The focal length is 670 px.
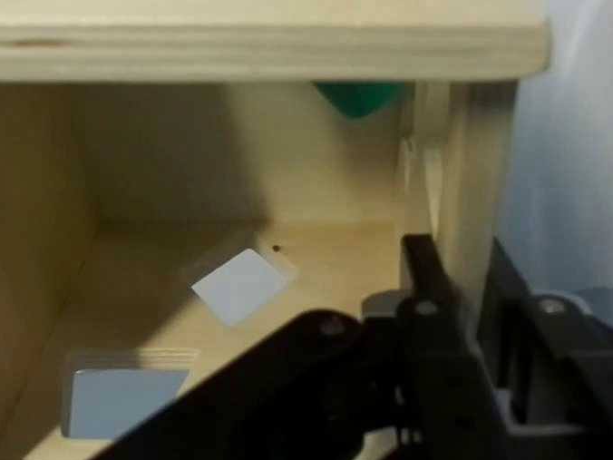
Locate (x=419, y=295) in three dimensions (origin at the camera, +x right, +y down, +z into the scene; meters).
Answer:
(0.023, 0.013, 0.133)

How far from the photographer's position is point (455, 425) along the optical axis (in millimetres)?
88

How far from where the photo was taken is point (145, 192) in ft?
0.952

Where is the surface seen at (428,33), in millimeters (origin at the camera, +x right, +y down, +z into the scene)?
(17, -27, 90)

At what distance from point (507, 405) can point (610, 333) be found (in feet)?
0.081

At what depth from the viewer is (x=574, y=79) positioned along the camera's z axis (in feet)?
1.232

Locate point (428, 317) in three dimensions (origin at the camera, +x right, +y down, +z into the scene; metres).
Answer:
(0.023, 0.016, 0.124)

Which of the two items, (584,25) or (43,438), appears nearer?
(43,438)

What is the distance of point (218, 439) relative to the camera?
9.4cm

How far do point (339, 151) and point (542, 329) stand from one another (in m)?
0.173

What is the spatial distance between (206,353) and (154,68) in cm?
14.6

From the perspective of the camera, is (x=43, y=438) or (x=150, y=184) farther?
(x=150, y=184)

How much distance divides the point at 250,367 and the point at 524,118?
33.4 centimetres

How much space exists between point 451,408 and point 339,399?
0.106 ft

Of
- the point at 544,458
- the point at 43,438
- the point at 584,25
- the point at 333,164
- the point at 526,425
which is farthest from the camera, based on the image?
the point at 584,25

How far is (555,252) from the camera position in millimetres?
486

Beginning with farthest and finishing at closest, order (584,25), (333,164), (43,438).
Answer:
1. (584,25)
2. (333,164)
3. (43,438)

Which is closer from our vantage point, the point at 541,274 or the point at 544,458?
the point at 544,458

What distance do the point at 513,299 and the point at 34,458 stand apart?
5.28 inches

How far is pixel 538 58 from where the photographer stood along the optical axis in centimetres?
9.1

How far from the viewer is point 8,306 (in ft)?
0.654

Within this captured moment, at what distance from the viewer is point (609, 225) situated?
46.4 centimetres

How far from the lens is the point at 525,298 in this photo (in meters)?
0.131
